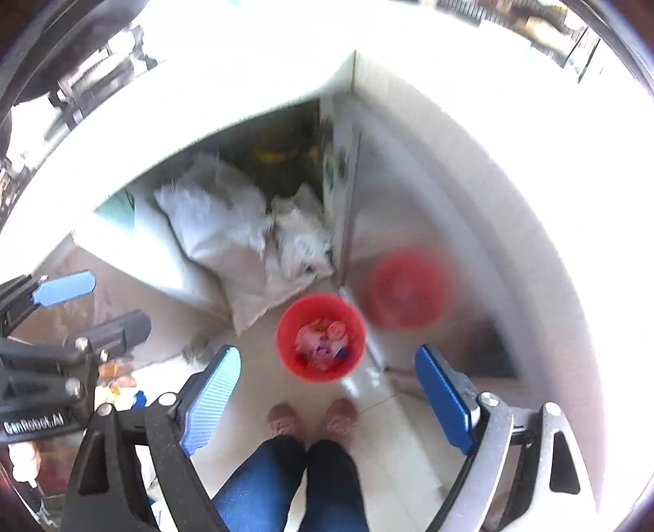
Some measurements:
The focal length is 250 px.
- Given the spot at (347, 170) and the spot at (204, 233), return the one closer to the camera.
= spot at (347, 170)
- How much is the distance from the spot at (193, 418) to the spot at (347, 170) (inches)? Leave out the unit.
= 12.0
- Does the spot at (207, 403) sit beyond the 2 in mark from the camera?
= Yes
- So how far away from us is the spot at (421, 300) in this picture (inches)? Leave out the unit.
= 10.9
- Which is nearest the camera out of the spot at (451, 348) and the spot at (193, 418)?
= spot at (193, 418)
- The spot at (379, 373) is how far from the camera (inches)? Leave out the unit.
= 31.1
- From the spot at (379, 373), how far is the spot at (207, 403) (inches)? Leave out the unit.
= 31.3
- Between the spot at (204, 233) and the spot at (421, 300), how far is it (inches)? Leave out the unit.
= 15.5
